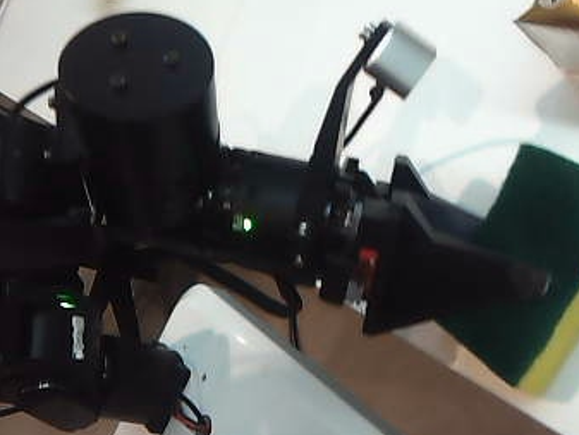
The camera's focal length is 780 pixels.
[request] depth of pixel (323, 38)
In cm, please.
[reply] I'd say 58.2 cm.
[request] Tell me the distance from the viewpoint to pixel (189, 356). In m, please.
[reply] Depth: 0.598 m.
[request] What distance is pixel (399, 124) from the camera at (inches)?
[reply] Roughly 19.5 in.
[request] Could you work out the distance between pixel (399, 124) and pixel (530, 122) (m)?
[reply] It comes to 0.097 m.
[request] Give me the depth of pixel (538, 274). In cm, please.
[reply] Pixel (538, 274) sits about 34.0 cm away.
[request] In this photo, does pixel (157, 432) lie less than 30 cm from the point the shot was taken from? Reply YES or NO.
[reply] NO.
